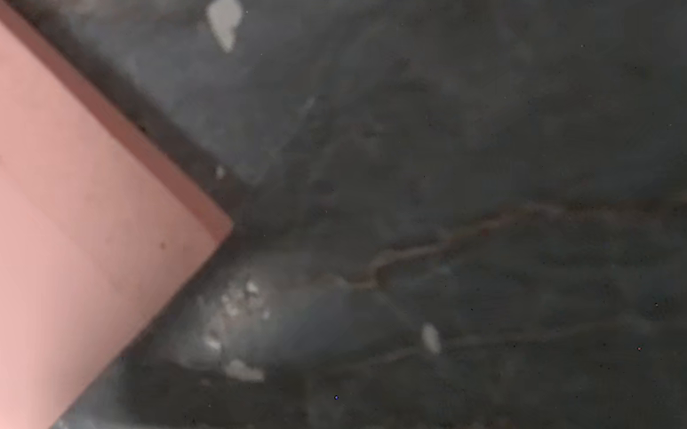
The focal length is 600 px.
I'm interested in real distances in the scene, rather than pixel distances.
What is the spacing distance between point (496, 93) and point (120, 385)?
0.236 ft

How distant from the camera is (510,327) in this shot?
0.083m

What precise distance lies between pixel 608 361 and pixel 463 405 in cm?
1.7

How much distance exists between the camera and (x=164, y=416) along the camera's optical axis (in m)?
0.100

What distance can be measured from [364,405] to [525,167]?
38mm

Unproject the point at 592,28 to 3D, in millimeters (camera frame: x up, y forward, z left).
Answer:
(17, 70, -22)

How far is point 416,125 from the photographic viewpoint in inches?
2.99

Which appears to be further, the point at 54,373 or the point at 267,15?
the point at 54,373

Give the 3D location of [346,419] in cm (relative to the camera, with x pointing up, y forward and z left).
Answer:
(-2.8, 9.3, 0.1)

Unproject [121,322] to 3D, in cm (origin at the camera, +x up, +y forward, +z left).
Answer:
(-1.6, 9.0, 3.5)

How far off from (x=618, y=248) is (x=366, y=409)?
3.6cm

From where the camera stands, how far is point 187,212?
81 millimetres

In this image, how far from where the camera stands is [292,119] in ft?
0.255

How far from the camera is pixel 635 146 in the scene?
7.4 cm

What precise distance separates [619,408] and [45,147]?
0.080 meters

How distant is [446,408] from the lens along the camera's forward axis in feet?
0.292

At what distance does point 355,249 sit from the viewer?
0.083 metres

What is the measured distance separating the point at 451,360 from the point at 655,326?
21 mm

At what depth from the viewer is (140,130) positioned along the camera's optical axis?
81 millimetres
